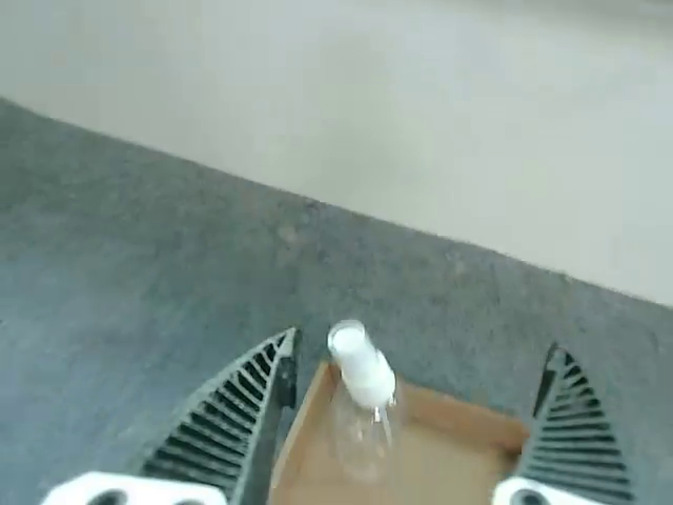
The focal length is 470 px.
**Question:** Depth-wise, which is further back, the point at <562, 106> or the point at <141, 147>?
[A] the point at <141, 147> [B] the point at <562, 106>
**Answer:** [A]

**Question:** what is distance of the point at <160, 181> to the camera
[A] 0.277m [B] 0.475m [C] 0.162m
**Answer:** [B]

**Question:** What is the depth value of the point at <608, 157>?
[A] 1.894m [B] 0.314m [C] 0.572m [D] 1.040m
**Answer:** [B]

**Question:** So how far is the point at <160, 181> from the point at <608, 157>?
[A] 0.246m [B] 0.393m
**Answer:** [B]

